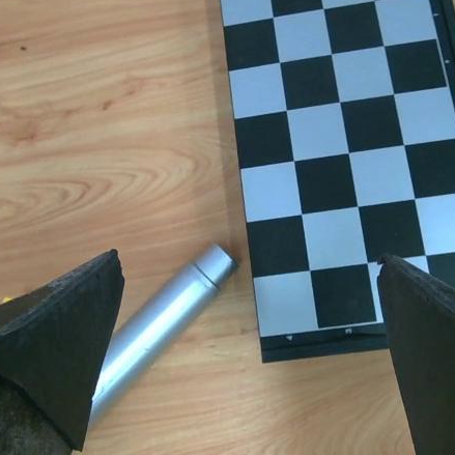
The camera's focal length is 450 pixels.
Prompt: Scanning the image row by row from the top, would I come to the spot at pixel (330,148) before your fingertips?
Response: Yes

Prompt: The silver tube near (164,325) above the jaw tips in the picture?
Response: No

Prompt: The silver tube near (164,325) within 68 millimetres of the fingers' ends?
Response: No

